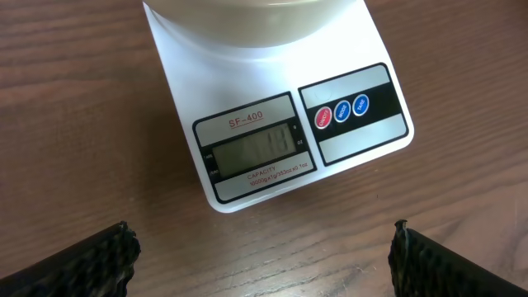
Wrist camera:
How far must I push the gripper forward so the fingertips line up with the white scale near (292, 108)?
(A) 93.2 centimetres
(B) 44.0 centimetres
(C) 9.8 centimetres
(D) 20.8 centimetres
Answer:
C
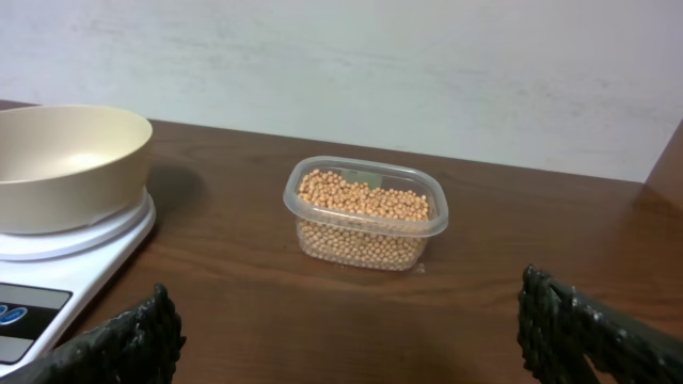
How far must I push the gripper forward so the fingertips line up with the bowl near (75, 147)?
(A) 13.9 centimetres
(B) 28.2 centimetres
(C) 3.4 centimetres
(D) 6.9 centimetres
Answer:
B
